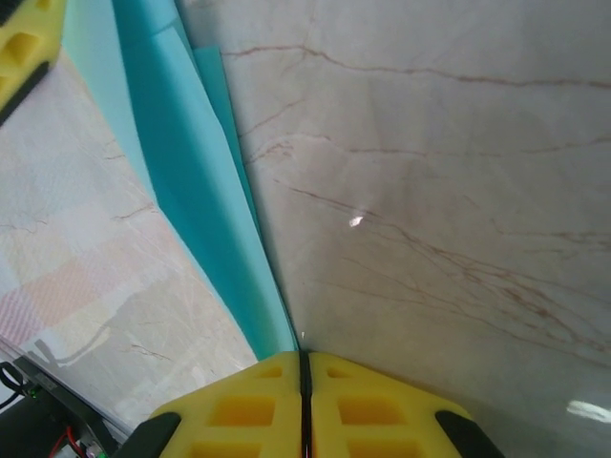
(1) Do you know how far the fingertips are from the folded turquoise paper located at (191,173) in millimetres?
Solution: 55 mm
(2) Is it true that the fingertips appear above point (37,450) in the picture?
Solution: yes
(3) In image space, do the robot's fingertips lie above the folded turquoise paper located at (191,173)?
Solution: no
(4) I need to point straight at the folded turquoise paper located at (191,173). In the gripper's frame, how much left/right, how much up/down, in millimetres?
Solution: 25 mm to the left and 48 mm up
